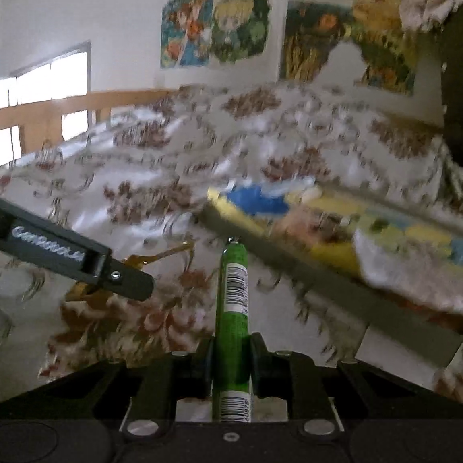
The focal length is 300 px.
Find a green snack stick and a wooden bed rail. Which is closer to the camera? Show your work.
Green snack stick: at (234, 309), depth ≈ 14.4 cm
Wooden bed rail: at (39, 112), depth ≈ 51.5 cm
Compare the depths: 14.4 < 51.5
Closer: green snack stick
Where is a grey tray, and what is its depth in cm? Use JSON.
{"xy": [309, 273], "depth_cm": 28.1}
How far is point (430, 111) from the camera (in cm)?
85.2
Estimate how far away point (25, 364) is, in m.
0.172
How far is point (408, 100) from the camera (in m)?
0.869
